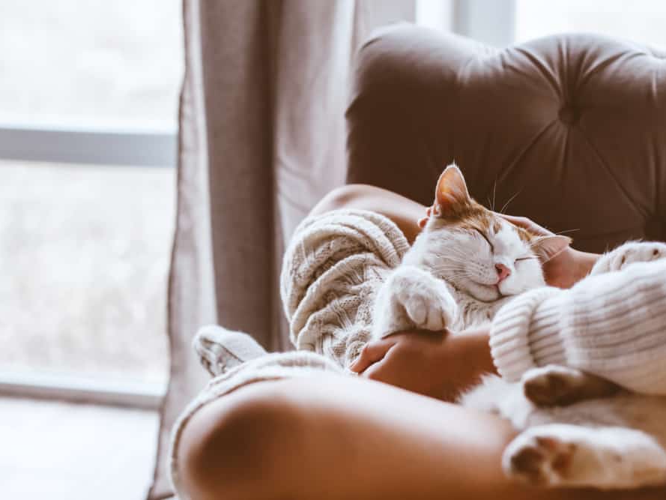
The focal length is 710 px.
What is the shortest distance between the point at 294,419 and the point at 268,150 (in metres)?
1.00

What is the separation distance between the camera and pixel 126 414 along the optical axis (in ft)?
6.28

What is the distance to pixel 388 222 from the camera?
95 cm

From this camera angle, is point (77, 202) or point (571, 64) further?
point (77, 202)

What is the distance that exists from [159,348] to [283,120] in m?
0.89

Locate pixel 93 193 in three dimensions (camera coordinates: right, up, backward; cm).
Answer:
(-65, 15, -192)

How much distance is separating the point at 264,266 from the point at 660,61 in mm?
851

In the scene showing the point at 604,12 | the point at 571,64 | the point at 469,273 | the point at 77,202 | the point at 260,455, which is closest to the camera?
the point at 260,455

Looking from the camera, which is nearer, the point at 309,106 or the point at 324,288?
the point at 324,288

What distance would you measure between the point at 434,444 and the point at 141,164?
136 cm

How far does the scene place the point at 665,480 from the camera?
0.49 metres

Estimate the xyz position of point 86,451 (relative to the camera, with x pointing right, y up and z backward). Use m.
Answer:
(-0.60, -0.49, -1.74)

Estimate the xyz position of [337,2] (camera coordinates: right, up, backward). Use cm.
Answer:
(1, 46, -132)

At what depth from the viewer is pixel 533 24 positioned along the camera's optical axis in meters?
1.36

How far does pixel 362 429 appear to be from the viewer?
0.51 meters

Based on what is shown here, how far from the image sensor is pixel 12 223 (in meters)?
2.01

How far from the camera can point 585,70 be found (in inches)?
39.2

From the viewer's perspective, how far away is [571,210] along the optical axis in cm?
93

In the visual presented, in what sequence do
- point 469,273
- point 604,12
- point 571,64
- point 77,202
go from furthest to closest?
1. point 77,202
2. point 604,12
3. point 571,64
4. point 469,273

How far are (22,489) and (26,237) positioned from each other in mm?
724

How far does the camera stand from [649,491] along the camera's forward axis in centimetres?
49

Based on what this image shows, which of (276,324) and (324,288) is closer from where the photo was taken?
(324,288)

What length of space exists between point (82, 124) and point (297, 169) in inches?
26.3
